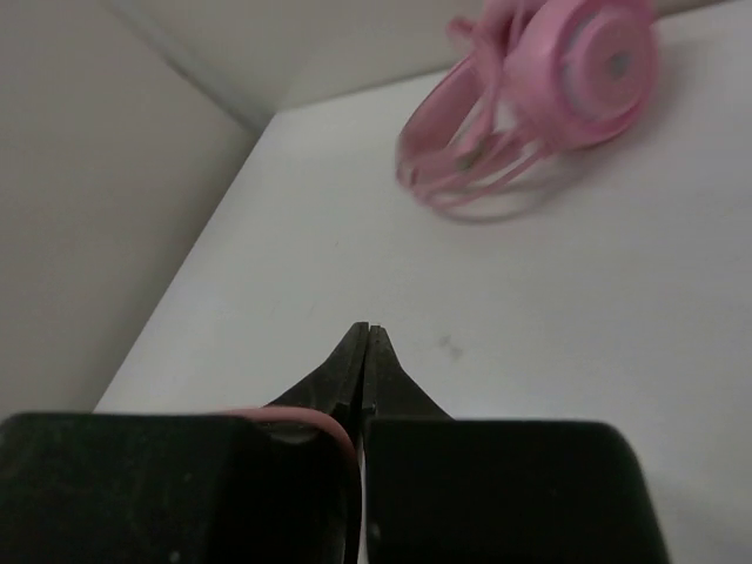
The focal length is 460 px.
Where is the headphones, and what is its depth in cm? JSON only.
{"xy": [572, 64], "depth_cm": 29.0}
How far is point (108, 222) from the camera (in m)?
0.71
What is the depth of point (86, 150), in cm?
67.9
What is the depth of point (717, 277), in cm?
25.3
